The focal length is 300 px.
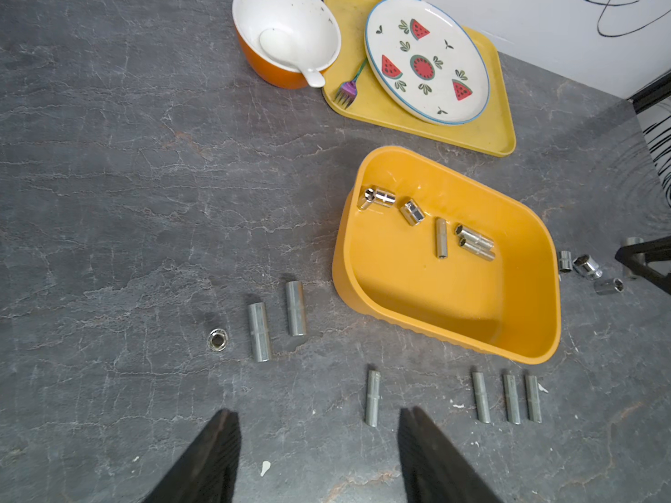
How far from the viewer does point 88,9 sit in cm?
29.9

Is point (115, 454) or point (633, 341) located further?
point (633, 341)

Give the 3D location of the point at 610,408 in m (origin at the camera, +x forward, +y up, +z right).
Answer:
(0.411, -0.187, 0.349)

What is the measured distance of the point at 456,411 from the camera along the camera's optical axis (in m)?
0.329

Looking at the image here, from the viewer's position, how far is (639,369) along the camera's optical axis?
17.80 inches

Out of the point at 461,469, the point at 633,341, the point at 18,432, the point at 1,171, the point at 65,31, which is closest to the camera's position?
the point at 461,469

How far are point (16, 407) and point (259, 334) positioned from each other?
0.174 meters

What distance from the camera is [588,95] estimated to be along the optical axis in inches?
24.57

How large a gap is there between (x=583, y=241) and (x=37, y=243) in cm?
66.8

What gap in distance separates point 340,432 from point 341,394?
0.030 m

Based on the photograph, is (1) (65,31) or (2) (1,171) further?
(1) (65,31)

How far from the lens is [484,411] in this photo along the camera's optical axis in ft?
1.089

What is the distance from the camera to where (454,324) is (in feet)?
1.164

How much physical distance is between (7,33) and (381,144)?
1.289 ft

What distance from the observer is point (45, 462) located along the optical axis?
201mm

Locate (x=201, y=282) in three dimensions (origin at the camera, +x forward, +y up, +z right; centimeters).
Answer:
(27.0, -2.7, -12.2)

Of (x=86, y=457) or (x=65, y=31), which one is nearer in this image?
(x=86, y=457)

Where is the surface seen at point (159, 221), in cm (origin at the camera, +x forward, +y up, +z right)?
(27.1, 2.6, -16.3)

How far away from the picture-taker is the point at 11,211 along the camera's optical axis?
0.231 m

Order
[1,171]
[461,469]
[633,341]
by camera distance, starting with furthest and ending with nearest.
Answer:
[633,341] > [1,171] > [461,469]

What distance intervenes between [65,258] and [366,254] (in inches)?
10.75

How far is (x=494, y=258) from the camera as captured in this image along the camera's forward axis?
0.393 meters

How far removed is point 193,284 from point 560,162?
0.584 m
